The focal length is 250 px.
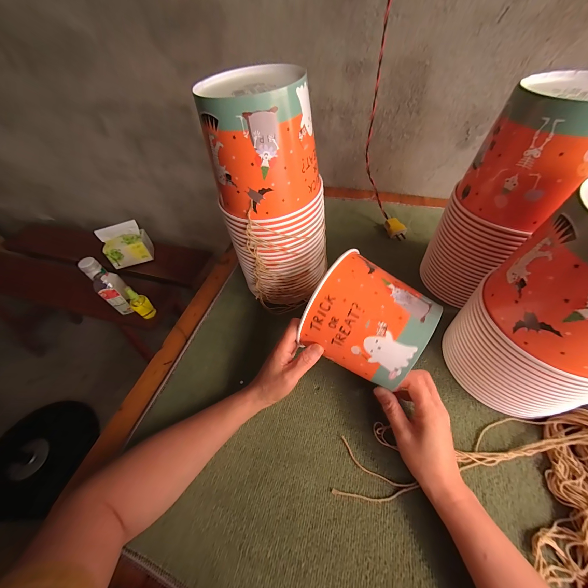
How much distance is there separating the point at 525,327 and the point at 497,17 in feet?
1.81

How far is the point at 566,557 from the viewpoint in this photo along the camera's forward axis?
0.25 metres

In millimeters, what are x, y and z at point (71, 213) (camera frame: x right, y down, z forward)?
(-1060, -384, 1199)

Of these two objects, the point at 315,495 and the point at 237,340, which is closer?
the point at 315,495

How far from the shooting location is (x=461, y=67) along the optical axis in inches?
19.30

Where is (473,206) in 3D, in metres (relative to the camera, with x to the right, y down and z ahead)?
(0.250, -0.121, 0.351)

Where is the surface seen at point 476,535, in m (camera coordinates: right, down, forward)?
(0.174, 0.231, 0.240)

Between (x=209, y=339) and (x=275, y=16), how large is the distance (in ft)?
2.18

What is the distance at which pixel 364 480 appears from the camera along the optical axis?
31.1 centimetres

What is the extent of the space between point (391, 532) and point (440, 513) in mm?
61

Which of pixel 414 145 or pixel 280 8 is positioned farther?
pixel 414 145

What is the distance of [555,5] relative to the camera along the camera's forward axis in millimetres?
410

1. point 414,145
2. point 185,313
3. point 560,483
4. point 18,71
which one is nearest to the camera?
point 560,483

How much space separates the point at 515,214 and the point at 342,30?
19.78 inches

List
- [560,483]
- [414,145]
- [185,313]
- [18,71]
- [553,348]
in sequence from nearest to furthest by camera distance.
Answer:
[553,348] → [560,483] → [185,313] → [414,145] → [18,71]

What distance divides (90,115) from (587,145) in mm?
1226

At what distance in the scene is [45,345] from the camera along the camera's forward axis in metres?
1.23

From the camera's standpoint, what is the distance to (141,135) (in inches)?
33.53

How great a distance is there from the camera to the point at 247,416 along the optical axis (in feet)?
1.11

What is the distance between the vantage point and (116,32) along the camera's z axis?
0.60m

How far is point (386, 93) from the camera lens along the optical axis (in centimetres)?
55.6

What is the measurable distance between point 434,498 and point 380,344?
0.17m

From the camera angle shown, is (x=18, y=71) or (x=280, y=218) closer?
(x=280, y=218)
